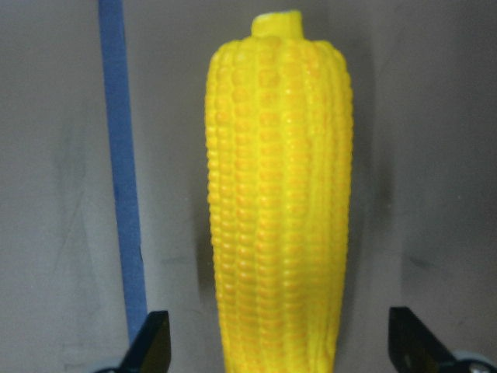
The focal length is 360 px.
**How far do you have to raise or lower the gripper, in its own frame, to point straight at the corn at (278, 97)?**
up 0.090 m

